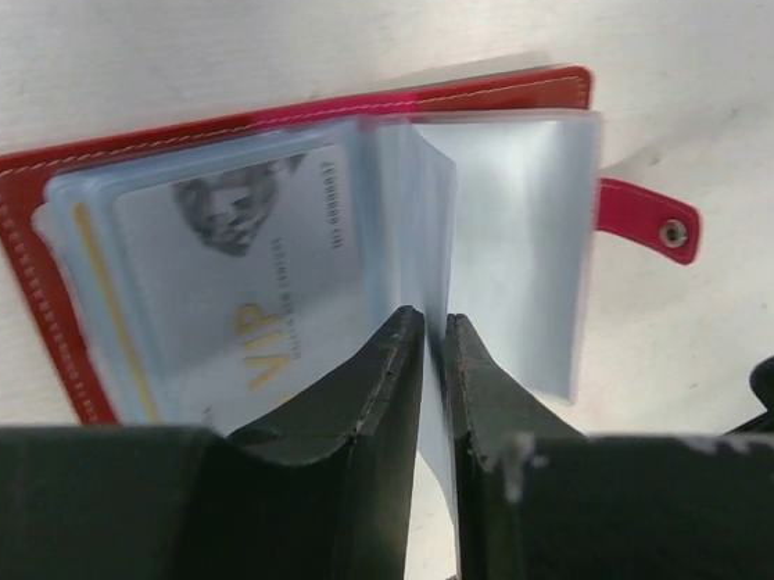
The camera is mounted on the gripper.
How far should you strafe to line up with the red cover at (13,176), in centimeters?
9 to the left
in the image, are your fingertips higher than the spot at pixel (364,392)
yes
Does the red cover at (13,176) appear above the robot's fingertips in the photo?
yes
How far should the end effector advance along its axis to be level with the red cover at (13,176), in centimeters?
1
